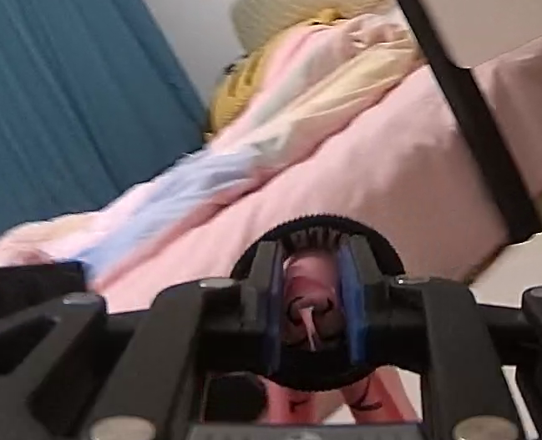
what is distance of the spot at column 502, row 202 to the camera 61.3 cm
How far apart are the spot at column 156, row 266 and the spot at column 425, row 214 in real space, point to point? 27.1 cm
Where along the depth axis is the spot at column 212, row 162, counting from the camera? 73.7 cm
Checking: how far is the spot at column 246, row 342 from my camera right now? 10.2 cm
